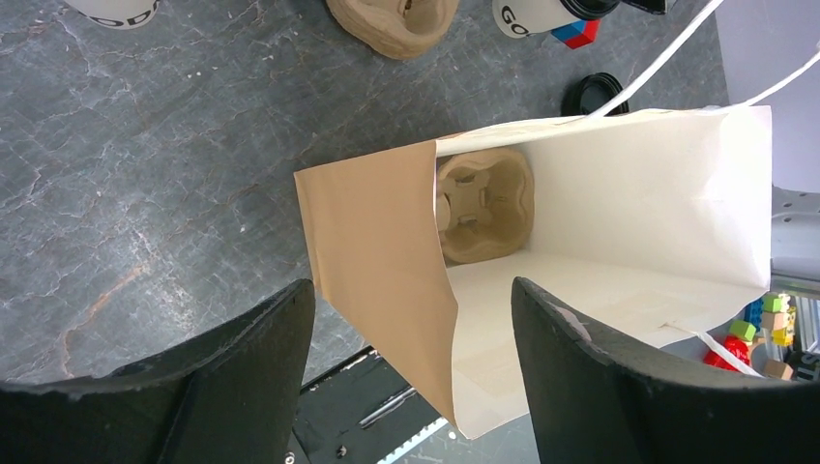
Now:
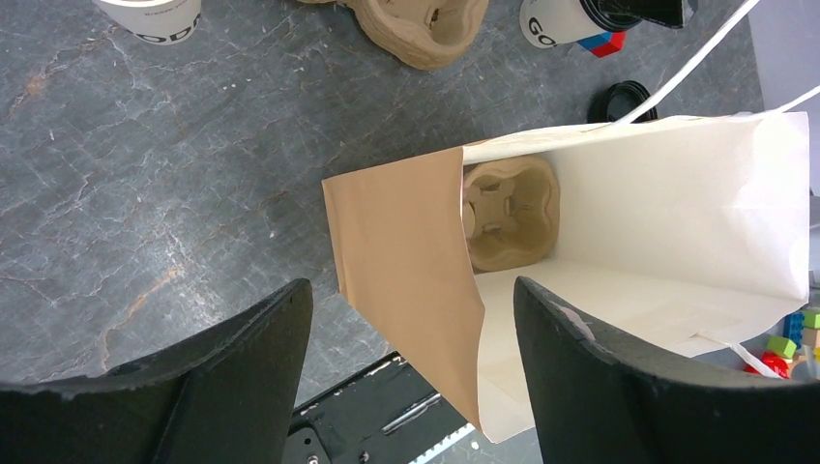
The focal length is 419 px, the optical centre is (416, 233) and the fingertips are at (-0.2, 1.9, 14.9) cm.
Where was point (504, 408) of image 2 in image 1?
[479, 403]
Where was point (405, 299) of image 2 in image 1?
[379, 294]
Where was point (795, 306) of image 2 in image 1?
[757, 294]
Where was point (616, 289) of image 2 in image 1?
[589, 280]
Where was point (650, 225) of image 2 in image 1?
[621, 216]
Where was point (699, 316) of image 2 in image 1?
[669, 305]
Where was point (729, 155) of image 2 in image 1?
[698, 147]
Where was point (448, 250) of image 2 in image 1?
[421, 245]
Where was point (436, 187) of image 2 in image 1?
[409, 181]
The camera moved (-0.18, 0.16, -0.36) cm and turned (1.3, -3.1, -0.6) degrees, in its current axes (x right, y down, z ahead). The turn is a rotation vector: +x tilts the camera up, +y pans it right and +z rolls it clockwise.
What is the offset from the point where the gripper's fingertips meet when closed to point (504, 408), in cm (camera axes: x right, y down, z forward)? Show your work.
Match in image 1: (479, 403)
Lens distortion: small
Without the rotation = (479, 403) rotated by (-1.3, 3.1, 0.6) degrees = (501, 417)
Parallax in y = 417 − 408 = 9 px, too small to triangulate
Estimated depth ≈ 17.6 cm
Right of the camera = (x − centre x) × depth / focal length = (504 − 416) × 17.6 / 419 = 3.7 cm
Down from the camera = (y − centre y) × depth / focal length = (408 − 233) × 17.6 / 419 = 7.4 cm
Offset = (right, down, depth) − fingertips = (3.7, 7.4, 17.6) − (-0.2, 1.9, 14.9) = (3.9, 5.5, 2.7) cm
Between the fingers? no
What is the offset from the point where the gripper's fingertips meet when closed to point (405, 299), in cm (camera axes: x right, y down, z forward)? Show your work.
Match in image 1: (379, 294)
Lens distortion: small
Without the rotation = (379, 294) rotated by (-1.3, 3.1, 0.6) degrees = (401, 303)
Parallax in x = 401 − 405 = -4 px, too small to triangulate
Estimated depth ≈ 21.8 cm
Right of the camera = (x − centre x) × depth / focal length = (405 − 416) × 21.8 / 419 = -0.6 cm
Down from the camera = (y − centre y) × depth / focal length = (299 − 233) × 21.8 / 419 = 3.4 cm
Offset = (right, down, depth) − fingertips = (-0.6, 3.4, 21.8) − (-0.2, 1.9, 14.9) = (-0.4, 1.5, 6.9) cm
Between the fingers? no
